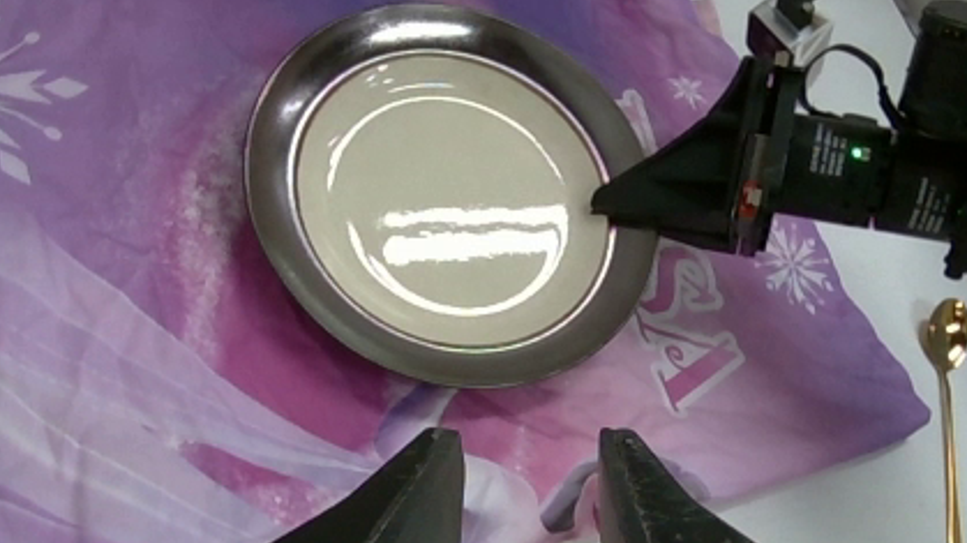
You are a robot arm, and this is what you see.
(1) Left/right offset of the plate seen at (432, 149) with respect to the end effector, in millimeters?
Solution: I'd say 66 mm left.
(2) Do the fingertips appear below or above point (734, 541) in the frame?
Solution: The fingertips appear above point (734, 541) in the frame.
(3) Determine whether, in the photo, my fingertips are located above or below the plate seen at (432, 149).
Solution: The fingertips appear below the plate seen at (432, 149) in the photo.
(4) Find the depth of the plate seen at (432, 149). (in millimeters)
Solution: Close to 517 mm.
